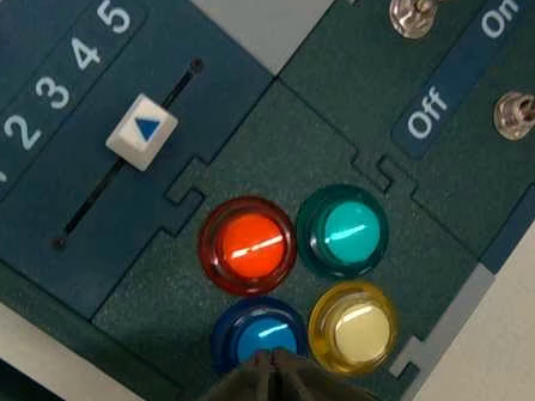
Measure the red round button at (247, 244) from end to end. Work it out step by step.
Physical size ≈ 3.2 cm
Opposite edges: (247, 196), (247, 293)
Size in the image = 293 - 196 = 97 px
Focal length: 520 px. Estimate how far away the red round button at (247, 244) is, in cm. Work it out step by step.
Distance = focal length × physical size / size in the image = 520 × 3.2 / 97 = 17.2 cm
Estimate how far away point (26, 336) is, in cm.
24.5
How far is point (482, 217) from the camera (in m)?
0.20
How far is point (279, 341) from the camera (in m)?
0.17
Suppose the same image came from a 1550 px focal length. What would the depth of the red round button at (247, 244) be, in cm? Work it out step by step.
Distance = focal length × physical size / size in the image = 1550 × 3.2 / 97 = 51.1 cm
